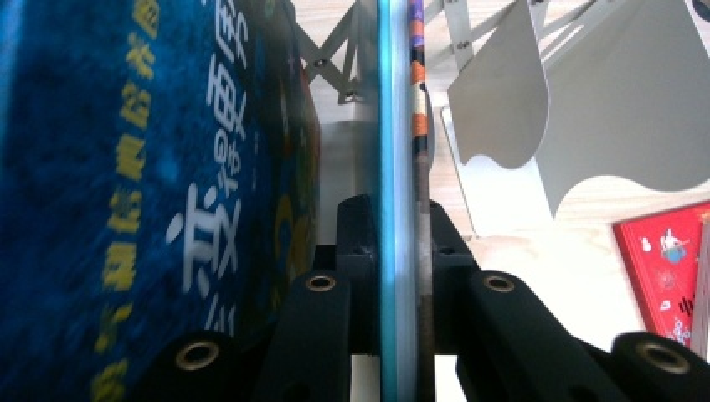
| the spot at pixel (524, 245) distance from lens | 35 centimeters |
| depth of the spot at pixel (476, 119) | 31 centimeters |
| range delta the spot at pixel (533, 221) minus the spot at pixel (444, 235) | 27 centimeters |
| measured depth of the spot at pixel (588, 258) | 36 centimeters |
| Distance (the spot at pixel (493, 205), the spot at pixel (476, 119)) | 9 centimeters |
| measured depth of the spot at pixel (493, 205) | 36 centimeters |
| Distance (the spot at pixel (588, 258), the spot at pixel (548, 280)) | 5 centimeters |
| the spot at pixel (548, 280) range from camera | 35 centimeters |
